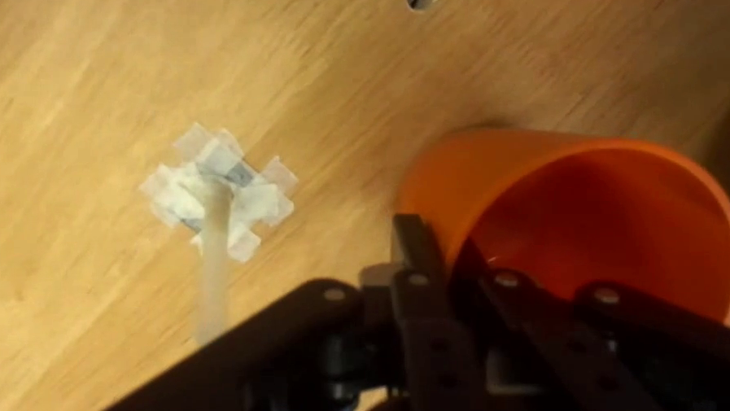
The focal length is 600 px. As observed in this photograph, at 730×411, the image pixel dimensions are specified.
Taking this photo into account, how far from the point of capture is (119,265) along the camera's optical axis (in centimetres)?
21.9

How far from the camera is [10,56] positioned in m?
0.187

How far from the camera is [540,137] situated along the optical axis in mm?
164

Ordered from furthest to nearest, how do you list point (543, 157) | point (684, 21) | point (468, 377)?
point (684, 21) > point (543, 157) > point (468, 377)

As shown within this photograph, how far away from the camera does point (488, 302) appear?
12.7 cm

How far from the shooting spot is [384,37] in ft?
0.667

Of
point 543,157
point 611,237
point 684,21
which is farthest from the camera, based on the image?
point 684,21

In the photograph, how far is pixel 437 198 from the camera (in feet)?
0.559

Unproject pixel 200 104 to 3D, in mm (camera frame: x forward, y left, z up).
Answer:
(202, 57, 35)

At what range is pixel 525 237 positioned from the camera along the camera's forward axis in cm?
22.3

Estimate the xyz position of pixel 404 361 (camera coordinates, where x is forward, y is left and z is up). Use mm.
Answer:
(96, -6, -25)

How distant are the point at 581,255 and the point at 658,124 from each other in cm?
6.5

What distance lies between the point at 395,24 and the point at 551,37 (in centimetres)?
5.5

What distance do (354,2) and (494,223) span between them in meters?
0.095

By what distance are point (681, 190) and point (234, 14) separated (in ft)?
0.463

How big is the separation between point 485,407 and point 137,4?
165 mm

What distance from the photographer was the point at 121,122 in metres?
0.200

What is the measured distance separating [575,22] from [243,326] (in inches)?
6.42

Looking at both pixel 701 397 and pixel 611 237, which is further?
pixel 611 237

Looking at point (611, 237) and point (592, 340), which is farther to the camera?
point (611, 237)

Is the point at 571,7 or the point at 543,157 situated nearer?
the point at 543,157

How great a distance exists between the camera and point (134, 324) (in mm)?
228

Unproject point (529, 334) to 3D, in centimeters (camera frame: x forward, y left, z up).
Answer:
(10.6, -2.8, -2.2)
